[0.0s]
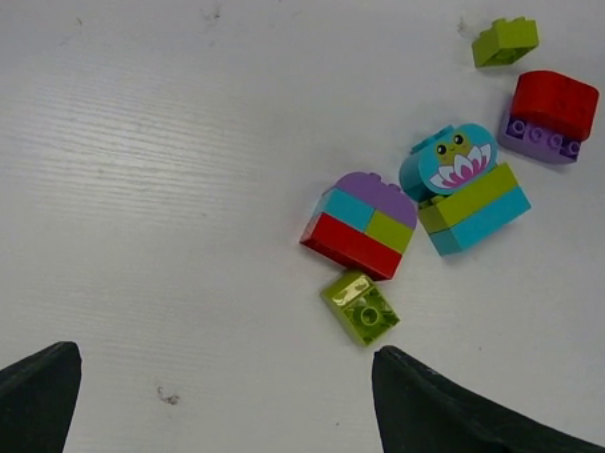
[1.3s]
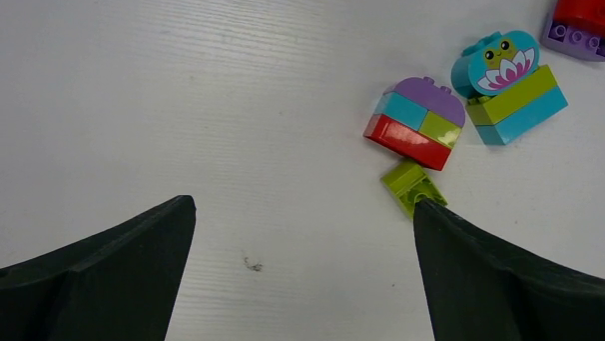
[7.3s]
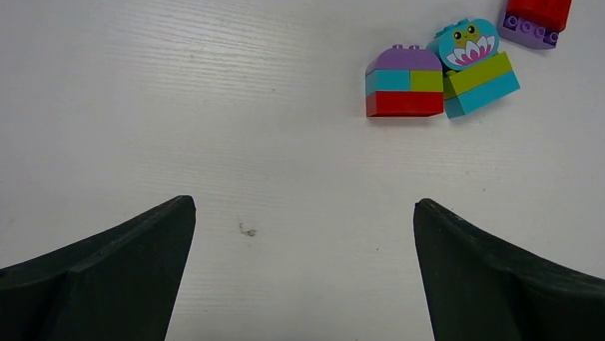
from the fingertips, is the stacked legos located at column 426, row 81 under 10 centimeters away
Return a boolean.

false

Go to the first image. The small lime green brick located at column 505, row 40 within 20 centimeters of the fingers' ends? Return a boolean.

false

